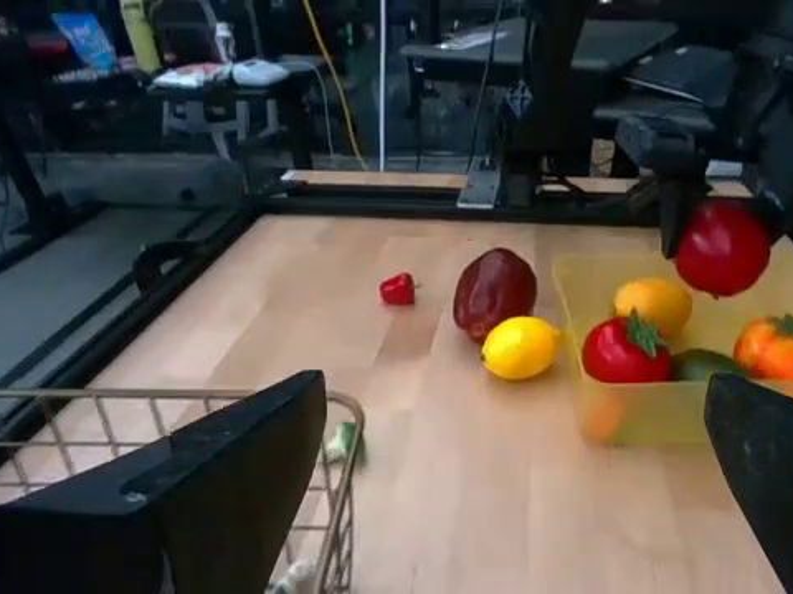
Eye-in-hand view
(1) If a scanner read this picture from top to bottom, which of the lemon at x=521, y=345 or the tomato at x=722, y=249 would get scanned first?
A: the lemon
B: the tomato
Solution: B
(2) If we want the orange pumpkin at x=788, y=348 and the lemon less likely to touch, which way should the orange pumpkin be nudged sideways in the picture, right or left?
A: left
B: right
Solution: B
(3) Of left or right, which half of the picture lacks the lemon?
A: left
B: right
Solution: A
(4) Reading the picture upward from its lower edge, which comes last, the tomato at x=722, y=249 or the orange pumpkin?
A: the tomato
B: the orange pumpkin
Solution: A
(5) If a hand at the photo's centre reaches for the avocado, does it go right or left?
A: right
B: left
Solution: A
